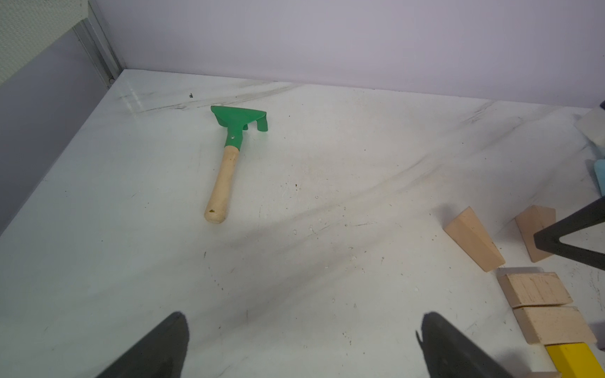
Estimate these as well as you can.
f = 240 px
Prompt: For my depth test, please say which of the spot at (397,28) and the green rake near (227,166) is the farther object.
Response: spot at (397,28)

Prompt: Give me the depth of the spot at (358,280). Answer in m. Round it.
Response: 0.24

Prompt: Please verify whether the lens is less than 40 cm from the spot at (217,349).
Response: Yes

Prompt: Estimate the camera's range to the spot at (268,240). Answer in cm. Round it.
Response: 26

